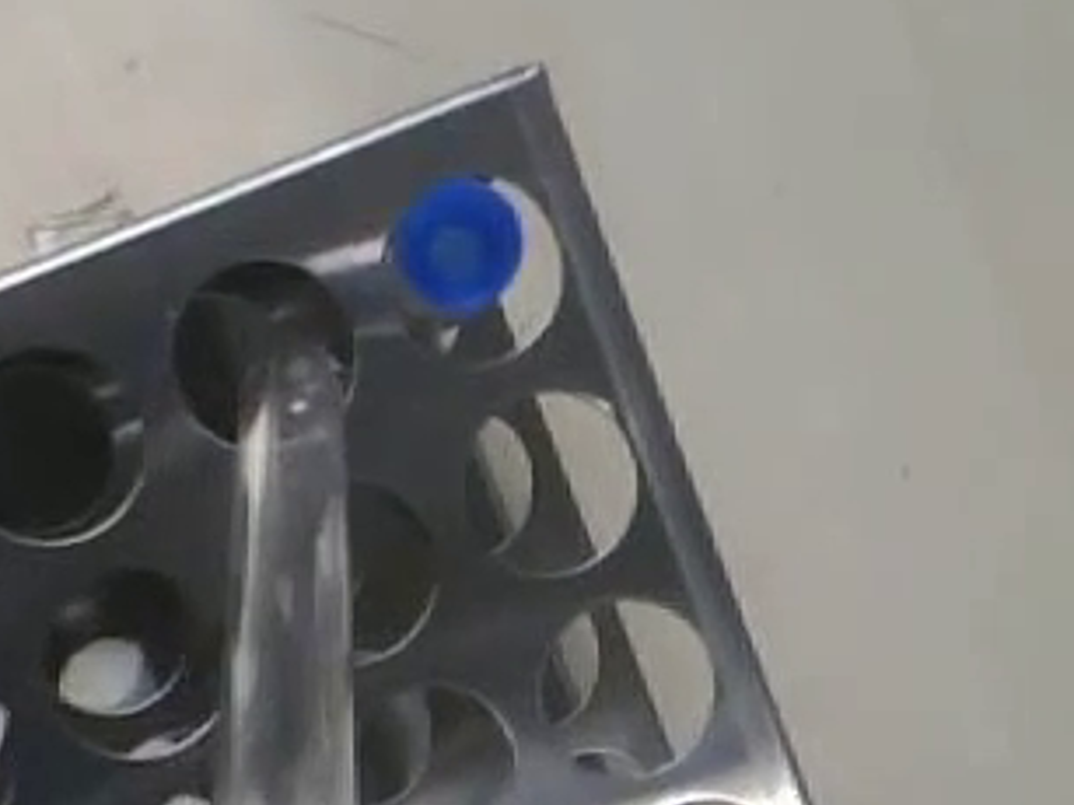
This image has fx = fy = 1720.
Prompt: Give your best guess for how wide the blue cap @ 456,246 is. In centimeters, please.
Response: ~1 cm

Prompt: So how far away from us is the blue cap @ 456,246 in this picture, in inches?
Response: ~6 in

